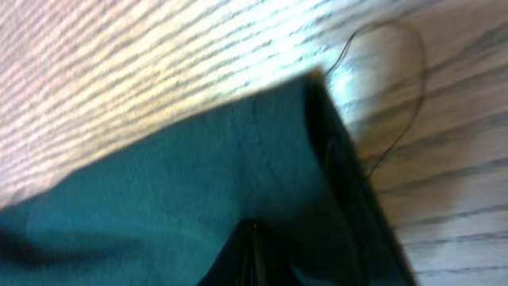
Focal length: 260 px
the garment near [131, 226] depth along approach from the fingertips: 18 millimetres
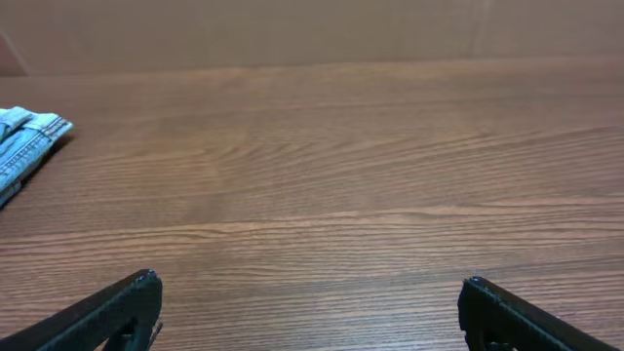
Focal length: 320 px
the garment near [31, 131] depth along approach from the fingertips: 279 millimetres
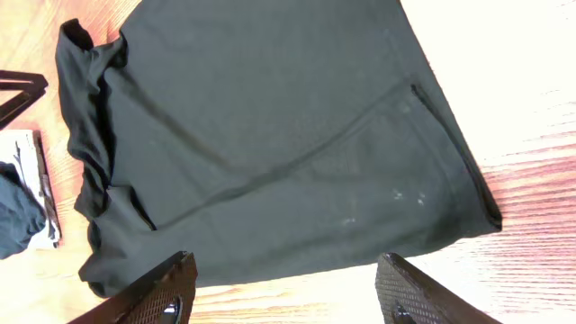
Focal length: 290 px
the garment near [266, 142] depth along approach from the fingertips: 197 millimetres
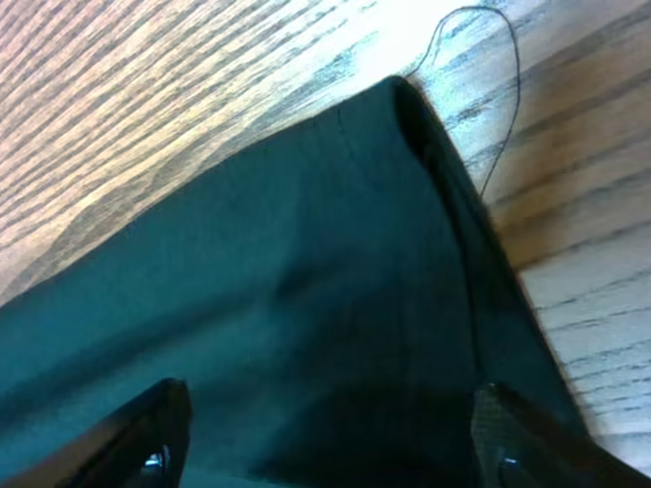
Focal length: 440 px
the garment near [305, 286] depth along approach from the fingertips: 43 millimetres
